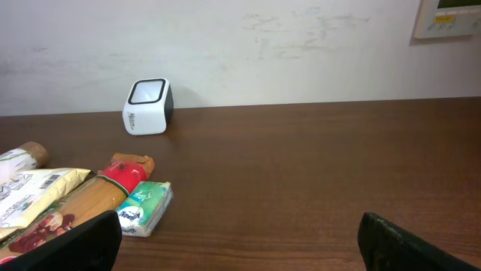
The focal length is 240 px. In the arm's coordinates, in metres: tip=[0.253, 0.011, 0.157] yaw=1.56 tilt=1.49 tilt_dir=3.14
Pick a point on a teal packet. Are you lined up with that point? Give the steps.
Teal packet: at (140, 211)
Going straight down, the gripper lands: below the picture
Error right in the picture ≈ -0.133 m
Error up in the picture ≈ 0.149 m
Picture right, in the arm's axes = (cos(yaw), sin(yaw)) = (cos(1.56), sin(1.56)) = (0.011, 1.000)
Picture up, in the arm's axes = (-sin(yaw), cos(yaw)) = (-1.000, 0.011)
Move = error right × picture right + error up × picture up = -0.133 × (0.011, 1.000) + 0.149 × (-1.000, 0.011) = (-0.150, -0.131) m
New position = tip + move = (0.253, 0.011) + (-0.150, -0.131) = (0.103, -0.120) m
Distance to move = √((-0.150)² + (-0.131)²) = 0.199 m
Lined up (within 0.02 m)? 0.199 ≥ 0.02, so no
